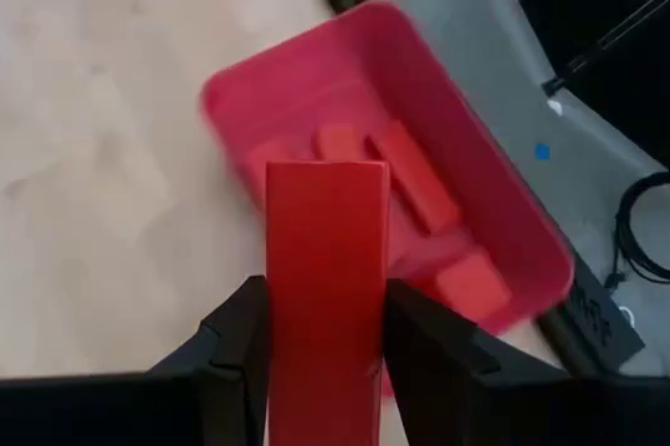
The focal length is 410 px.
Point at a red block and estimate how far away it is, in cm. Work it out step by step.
Location: (424, 191)
Edge pixels: (386, 131), (447, 228)
Apparent span = √((447 - 386)² + (228 - 131)²) = 115 px
True span ≈ 7.3 cm
Distance = focal length · true span / apparent span = 410 · 7.3 / 115 = 26.0 cm
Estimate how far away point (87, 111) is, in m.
0.264
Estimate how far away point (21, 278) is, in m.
0.240
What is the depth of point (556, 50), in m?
1.186
